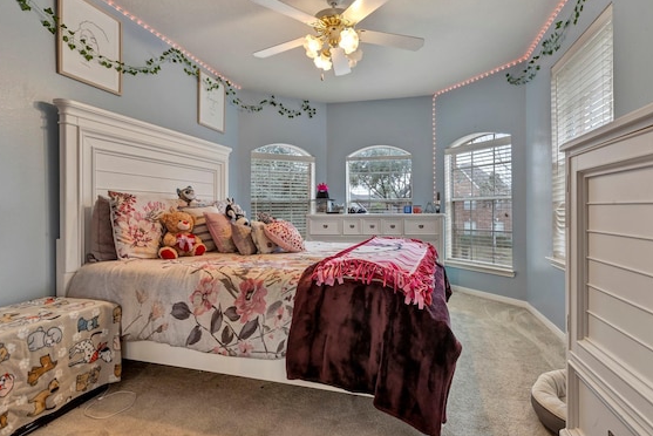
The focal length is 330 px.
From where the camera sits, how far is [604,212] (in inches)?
40.1

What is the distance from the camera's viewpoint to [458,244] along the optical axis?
419cm

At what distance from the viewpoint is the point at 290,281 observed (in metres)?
1.67

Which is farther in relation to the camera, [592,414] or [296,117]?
[296,117]

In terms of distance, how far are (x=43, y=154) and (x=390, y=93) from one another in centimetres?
363

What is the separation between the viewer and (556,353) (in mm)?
2320

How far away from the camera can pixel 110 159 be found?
2487 mm

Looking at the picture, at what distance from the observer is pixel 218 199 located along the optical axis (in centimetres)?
369

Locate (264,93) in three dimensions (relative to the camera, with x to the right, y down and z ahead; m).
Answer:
(-0.82, -1.67, 4.32)

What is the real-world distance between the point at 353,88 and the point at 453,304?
2868 mm

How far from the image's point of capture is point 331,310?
155 cm

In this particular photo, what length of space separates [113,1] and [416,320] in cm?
309

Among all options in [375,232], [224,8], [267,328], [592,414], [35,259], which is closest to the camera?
[592,414]

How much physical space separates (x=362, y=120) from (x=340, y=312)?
143 inches

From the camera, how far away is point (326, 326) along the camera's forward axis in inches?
61.0

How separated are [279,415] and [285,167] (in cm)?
338

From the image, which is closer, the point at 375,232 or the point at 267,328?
the point at 267,328

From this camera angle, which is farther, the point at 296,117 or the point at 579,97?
the point at 296,117

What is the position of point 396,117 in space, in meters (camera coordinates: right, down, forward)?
(1.00, -1.41, 4.49)

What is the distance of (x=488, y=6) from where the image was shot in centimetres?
243

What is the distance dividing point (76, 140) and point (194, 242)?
100cm

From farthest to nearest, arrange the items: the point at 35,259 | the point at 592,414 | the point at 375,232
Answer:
the point at 375,232
the point at 35,259
the point at 592,414

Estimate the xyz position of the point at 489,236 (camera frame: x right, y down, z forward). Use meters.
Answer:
(1.96, 0.21, 3.83)
